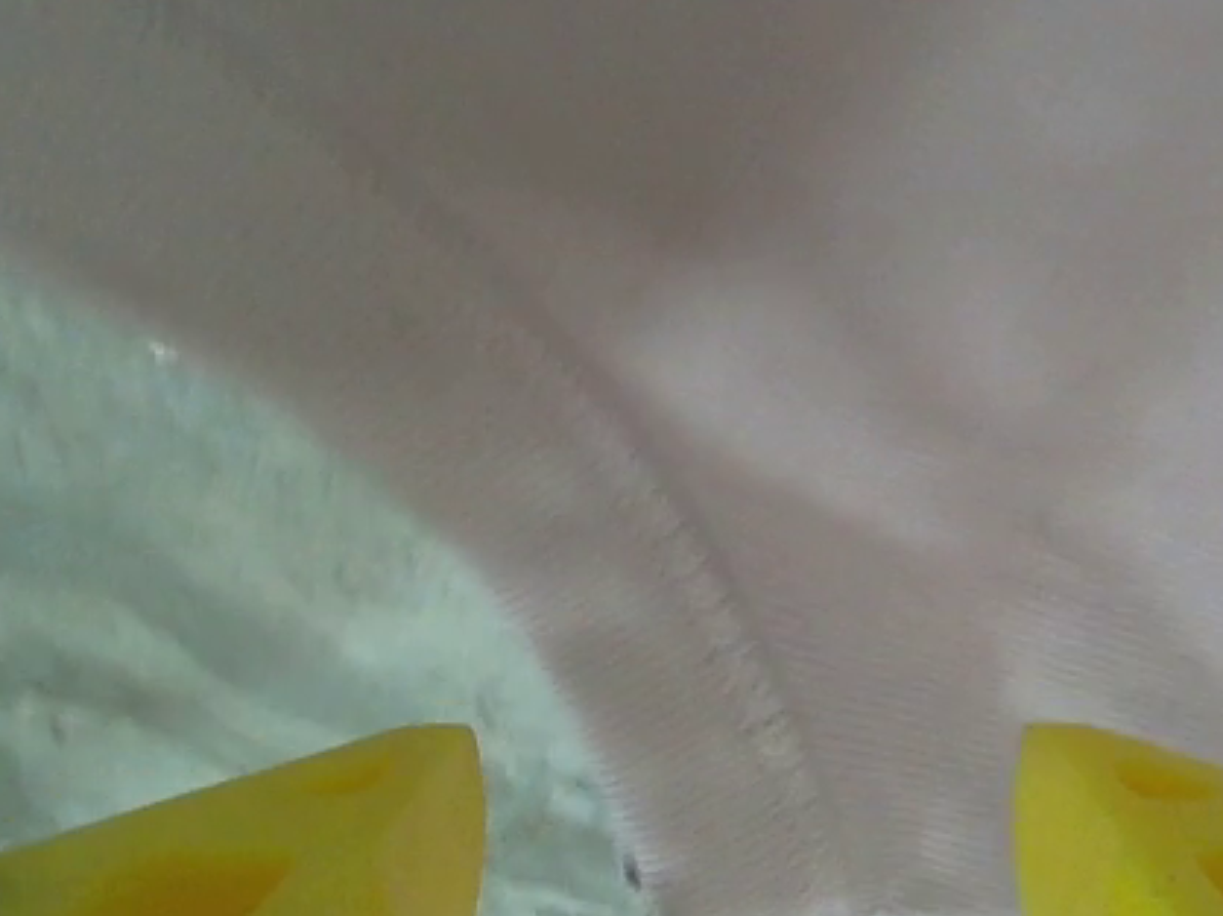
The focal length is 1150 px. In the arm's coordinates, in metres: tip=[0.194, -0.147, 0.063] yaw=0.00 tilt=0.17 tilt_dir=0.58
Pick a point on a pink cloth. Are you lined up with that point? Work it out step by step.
Pink cloth: at (806, 618)
Going straight down, the gripper lands at: (686, 490)
Gap right in the image ≈ 0.016 m
Gap up in the image ≈ -0.020 m
Image right, in the arm's axes = (cos(yaw), sin(yaw)) = (cos(0.00), sin(0.00)) = (1.000, 0.000)
Image up, in the arm's axes = (-sin(yaw), cos(yaw)) = (0.000, 1.000)
Move = gap right × image right + gap up × image up = 0.016 × (1.000, 0.000) + (-0.020) × (0.000, 1.000) = (0.016, -0.020) m
New position = tip + move = (0.194, -0.147) + (0.016, -0.020) = (0.210, -0.167) m
Length of the move = √(0.016² + (-0.020)²) = 0.026 m
Lined up (within 0.02 m)? 0.026 ≥ 0.02, so no
